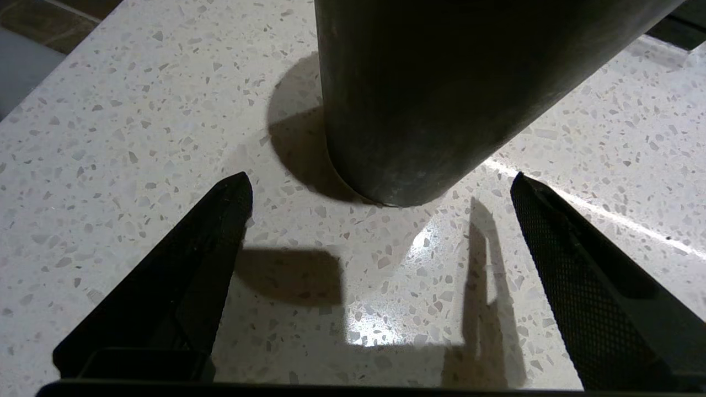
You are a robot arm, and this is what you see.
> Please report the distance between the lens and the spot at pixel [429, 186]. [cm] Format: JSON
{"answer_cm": 12.3}
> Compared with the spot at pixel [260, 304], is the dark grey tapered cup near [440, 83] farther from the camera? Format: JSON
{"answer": false}
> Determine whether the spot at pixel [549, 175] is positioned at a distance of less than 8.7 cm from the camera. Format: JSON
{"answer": false}
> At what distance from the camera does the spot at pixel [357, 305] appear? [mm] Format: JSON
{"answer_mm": 133}
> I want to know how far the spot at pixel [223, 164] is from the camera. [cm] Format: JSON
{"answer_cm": 14.7}
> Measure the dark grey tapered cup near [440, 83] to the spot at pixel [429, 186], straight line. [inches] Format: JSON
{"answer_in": 2.3}
